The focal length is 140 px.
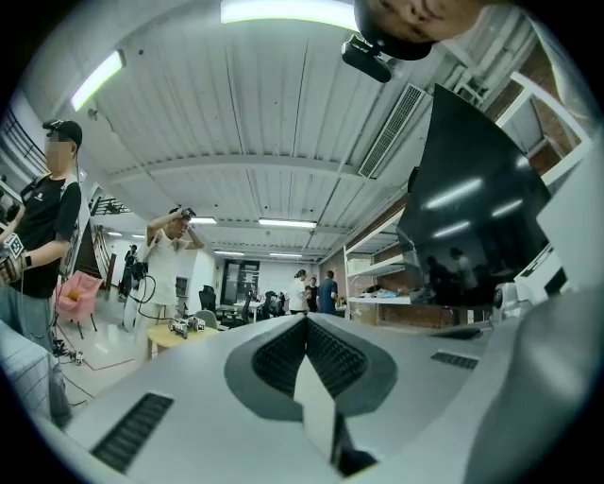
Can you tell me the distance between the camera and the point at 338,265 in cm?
467.2

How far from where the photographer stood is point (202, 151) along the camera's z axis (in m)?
1.602

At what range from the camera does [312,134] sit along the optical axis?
1498mm

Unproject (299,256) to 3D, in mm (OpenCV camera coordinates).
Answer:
(-109, 499, 5488)

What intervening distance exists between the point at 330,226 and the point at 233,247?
358.5cm

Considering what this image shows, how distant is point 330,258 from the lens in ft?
17.625

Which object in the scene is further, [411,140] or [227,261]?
[227,261]

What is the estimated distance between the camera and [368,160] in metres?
1.558

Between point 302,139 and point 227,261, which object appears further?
point 227,261

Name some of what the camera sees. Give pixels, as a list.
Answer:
- dark screen (472, 204)

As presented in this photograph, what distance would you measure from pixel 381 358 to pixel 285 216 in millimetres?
3442

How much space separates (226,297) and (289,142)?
17.604 ft

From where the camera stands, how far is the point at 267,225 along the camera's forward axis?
11.582 feet

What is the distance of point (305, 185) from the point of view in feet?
7.812

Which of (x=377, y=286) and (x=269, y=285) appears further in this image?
(x=269, y=285)

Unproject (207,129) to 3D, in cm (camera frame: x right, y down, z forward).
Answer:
(-120.1, -143.6, 131.5)

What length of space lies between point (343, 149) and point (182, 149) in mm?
2308

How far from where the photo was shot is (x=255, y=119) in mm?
1294
